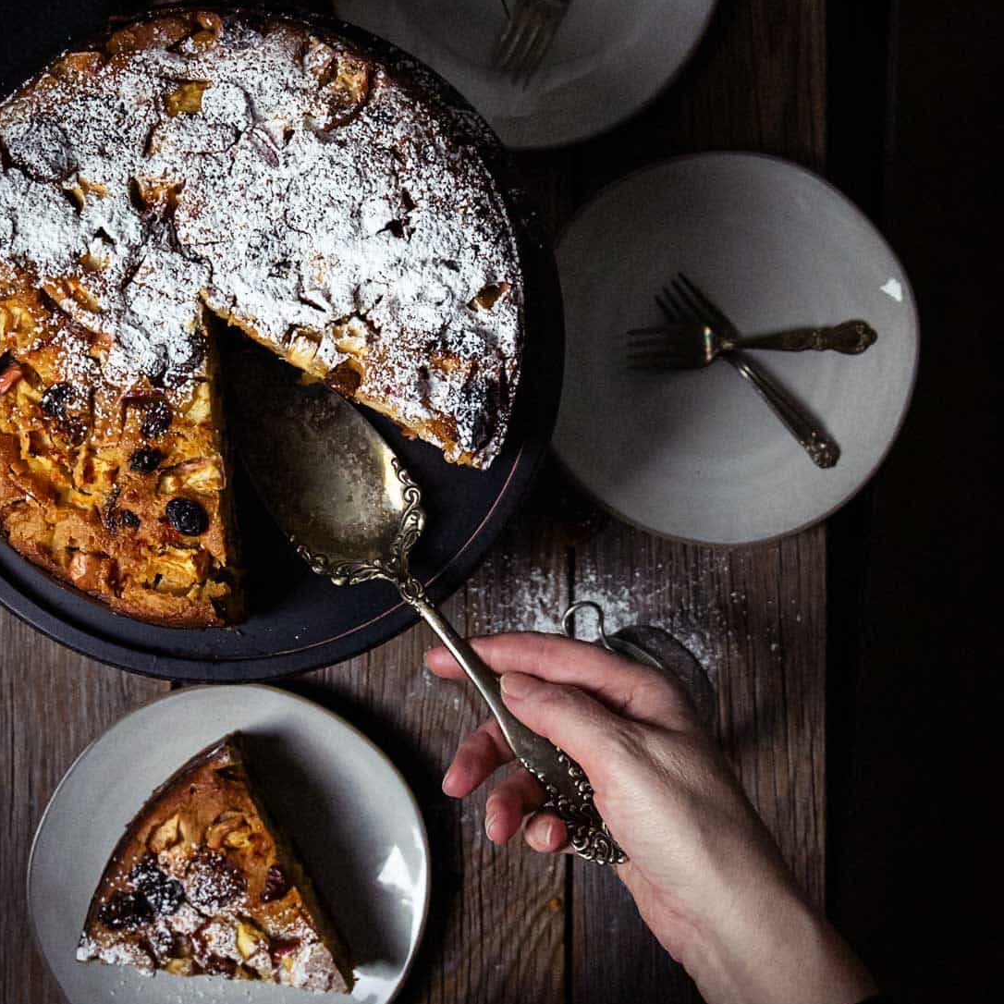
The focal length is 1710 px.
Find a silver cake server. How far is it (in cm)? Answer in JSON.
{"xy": [377, 540], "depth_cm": 69.4}
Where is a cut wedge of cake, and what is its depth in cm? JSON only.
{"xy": [213, 887], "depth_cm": 73.3}
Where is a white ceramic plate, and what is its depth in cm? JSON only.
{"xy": [329, 838], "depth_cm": 76.4}
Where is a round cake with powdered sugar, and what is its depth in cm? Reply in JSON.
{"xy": [179, 248], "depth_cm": 66.0}
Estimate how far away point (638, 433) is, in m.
0.764
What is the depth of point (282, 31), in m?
0.667
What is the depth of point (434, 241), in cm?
65.4
